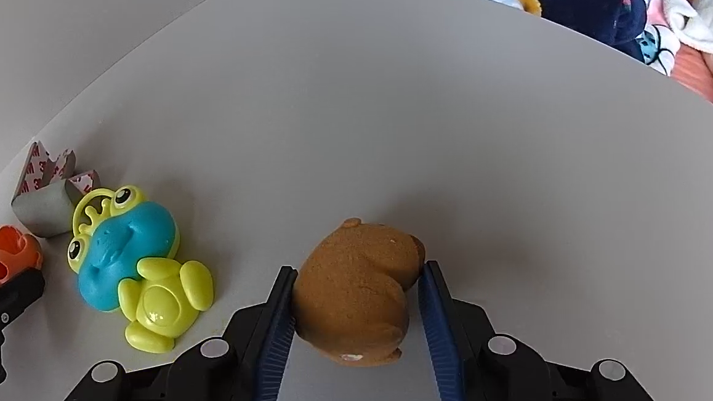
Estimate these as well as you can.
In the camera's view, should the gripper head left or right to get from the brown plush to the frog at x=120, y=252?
Left.
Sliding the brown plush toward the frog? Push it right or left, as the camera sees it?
Left.
